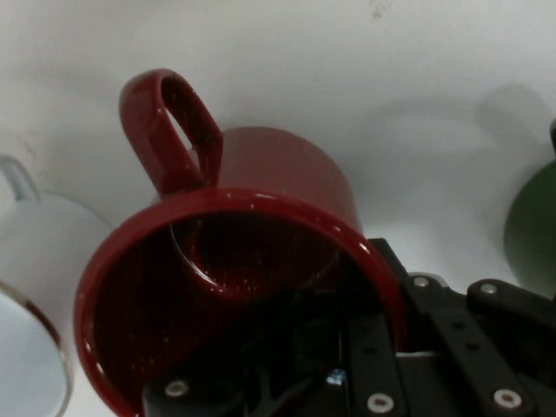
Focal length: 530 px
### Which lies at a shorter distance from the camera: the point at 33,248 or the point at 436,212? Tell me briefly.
Looks like the point at 33,248.

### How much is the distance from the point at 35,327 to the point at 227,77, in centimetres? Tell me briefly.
I'd say 12.4 cm.

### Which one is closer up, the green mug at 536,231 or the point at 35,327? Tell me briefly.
That would be the point at 35,327.

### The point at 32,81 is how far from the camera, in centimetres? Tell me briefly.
It's about 23.9 cm away.

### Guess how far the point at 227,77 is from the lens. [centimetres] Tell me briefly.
The camera is 23.0 cm from the point at 227,77.

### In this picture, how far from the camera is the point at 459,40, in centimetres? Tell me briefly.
Close to 21.6 cm.

